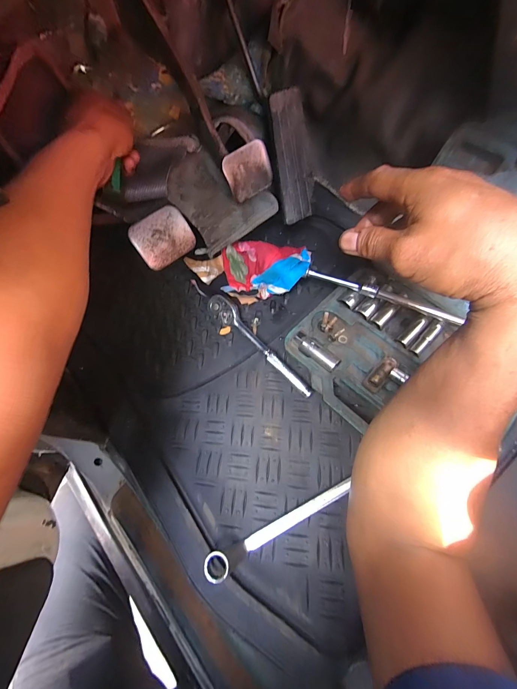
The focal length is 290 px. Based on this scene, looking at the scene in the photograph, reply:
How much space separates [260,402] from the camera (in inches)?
14.32

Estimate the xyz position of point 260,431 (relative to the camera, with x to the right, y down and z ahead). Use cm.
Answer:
(0.3, 10.5, 35.0)

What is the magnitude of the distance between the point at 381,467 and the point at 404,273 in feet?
0.487

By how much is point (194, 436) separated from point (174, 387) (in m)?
0.071

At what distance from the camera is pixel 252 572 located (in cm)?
28.9

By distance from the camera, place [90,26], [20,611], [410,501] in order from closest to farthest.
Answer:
[410,501], [20,611], [90,26]

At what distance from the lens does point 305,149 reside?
38.5 cm

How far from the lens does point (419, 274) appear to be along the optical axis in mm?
186

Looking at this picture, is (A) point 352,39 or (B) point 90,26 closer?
(B) point 90,26

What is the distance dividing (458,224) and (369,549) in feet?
0.813

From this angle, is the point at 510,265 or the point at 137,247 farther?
the point at 137,247

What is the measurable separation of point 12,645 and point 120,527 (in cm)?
11.4

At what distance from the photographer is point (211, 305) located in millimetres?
413

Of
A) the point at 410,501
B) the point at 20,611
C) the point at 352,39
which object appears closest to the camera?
the point at 410,501

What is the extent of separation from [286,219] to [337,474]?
332mm

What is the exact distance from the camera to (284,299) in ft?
1.443

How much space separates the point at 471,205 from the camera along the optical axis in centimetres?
16.3

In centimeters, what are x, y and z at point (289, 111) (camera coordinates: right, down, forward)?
(3.8, -29.3, 36.5)

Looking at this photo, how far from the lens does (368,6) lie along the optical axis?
1.190ft

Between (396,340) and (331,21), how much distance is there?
1.419 feet

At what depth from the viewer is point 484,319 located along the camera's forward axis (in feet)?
0.545

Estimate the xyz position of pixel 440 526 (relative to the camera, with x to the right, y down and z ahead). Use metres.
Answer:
(0.132, 0.132, 0.211)

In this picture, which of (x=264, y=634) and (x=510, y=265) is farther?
(x=264, y=634)
